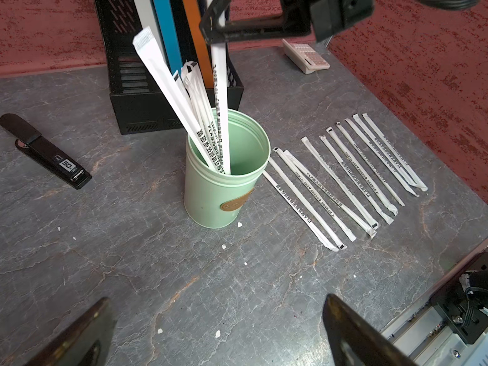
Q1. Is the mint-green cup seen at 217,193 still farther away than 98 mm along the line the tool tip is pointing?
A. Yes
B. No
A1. A

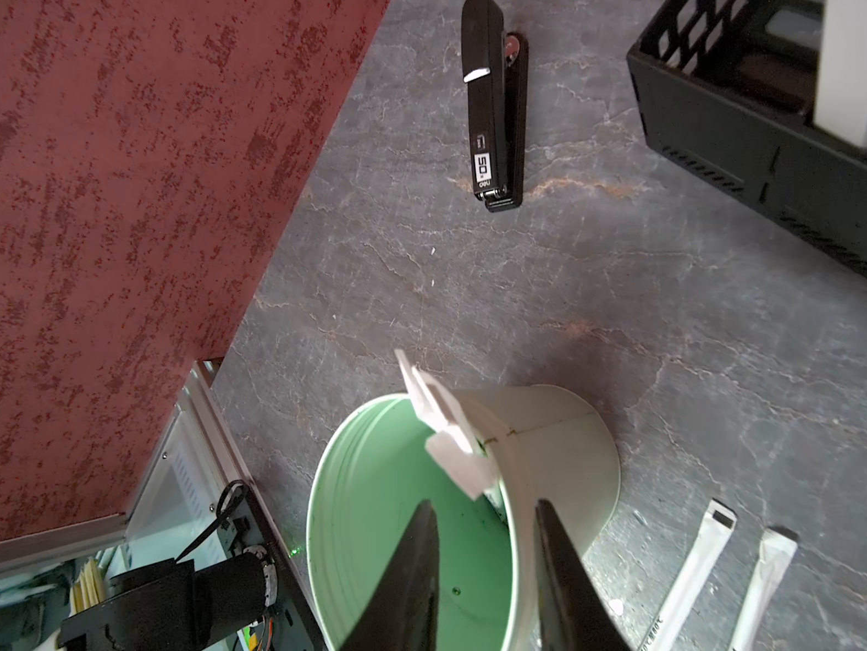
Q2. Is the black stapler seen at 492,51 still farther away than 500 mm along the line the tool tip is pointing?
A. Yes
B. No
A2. B

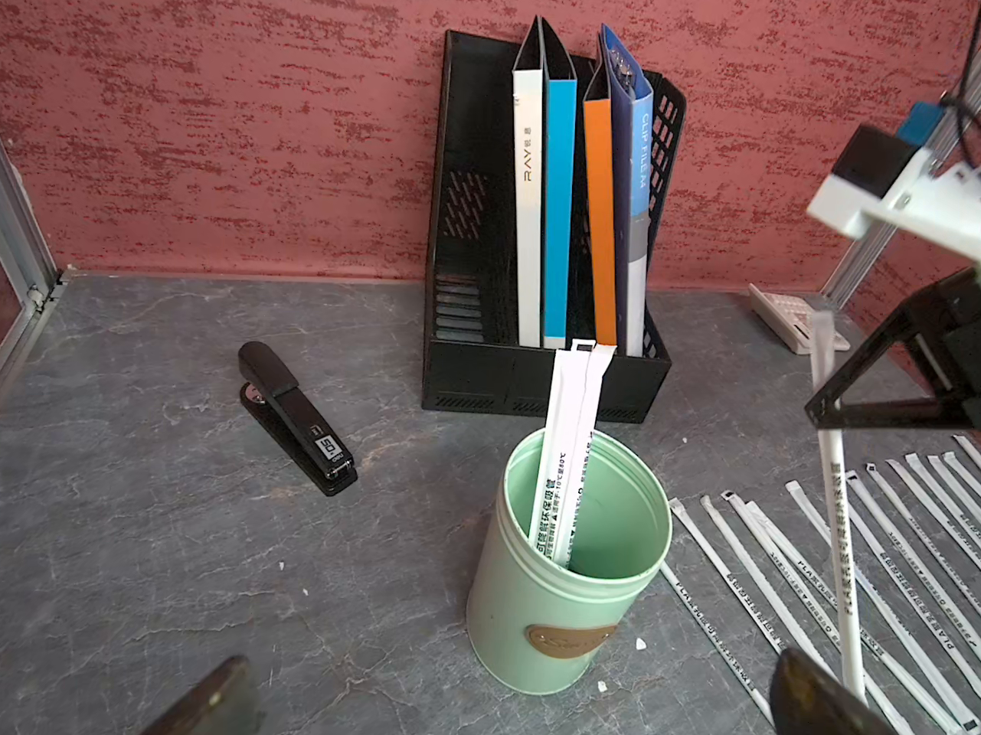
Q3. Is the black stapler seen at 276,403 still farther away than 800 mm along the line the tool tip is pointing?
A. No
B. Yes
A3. A

